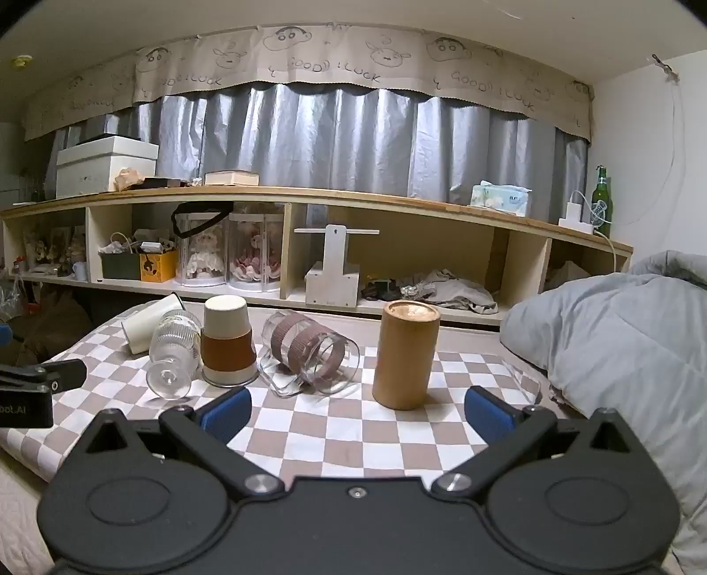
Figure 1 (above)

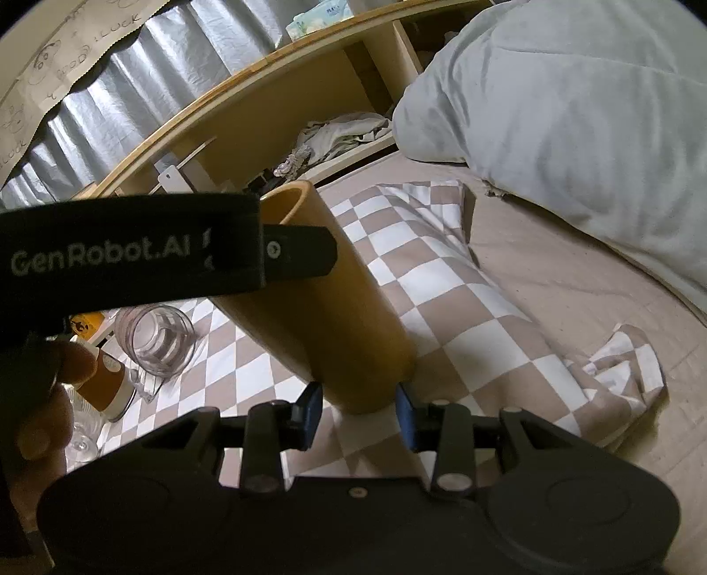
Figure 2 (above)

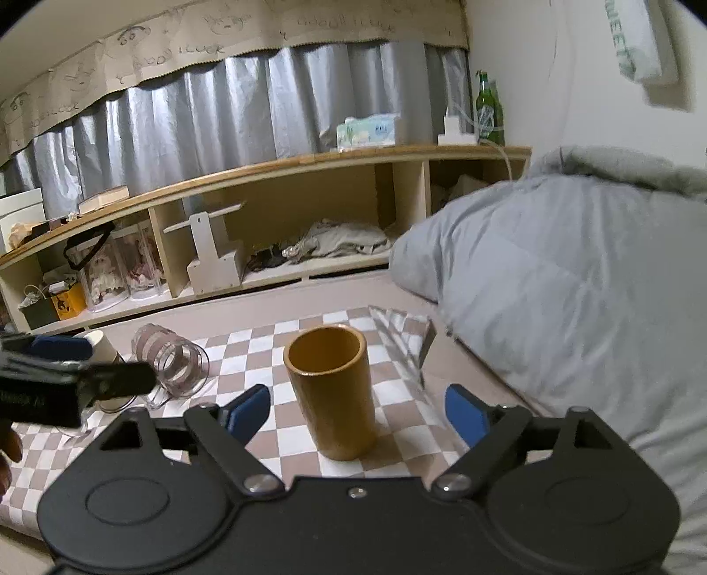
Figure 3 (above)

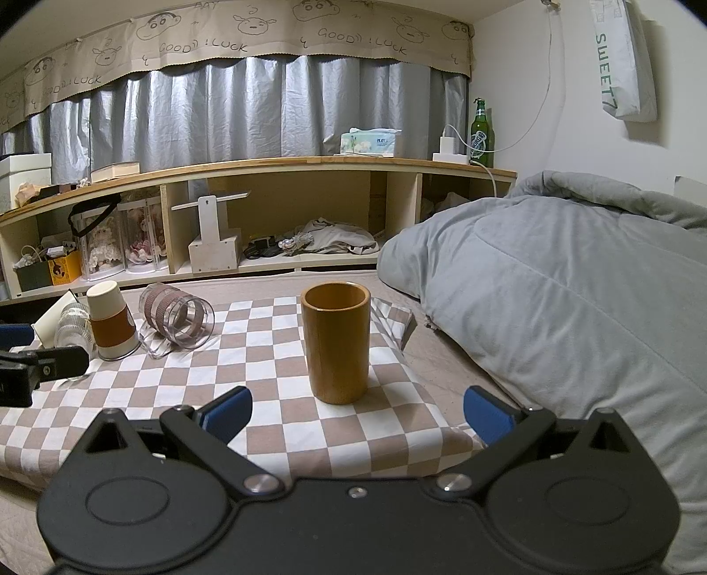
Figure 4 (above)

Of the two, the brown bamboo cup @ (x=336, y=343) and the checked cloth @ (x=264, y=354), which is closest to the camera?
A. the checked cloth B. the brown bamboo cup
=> B. the brown bamboo cup
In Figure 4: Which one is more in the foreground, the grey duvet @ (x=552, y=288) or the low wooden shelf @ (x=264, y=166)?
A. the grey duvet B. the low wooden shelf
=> A. the grey duvet
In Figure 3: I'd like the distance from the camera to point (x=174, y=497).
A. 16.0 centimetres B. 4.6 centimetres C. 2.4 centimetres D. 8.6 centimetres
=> B. 4.6 centimetres
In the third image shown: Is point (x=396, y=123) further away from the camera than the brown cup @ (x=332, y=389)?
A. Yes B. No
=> A. Yes
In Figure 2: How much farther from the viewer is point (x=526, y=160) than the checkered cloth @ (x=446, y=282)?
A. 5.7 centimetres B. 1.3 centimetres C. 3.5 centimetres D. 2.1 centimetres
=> A. 5.7 centimetres
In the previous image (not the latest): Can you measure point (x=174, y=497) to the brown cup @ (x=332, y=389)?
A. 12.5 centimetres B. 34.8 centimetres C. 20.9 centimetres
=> C. 20.9 centimetres
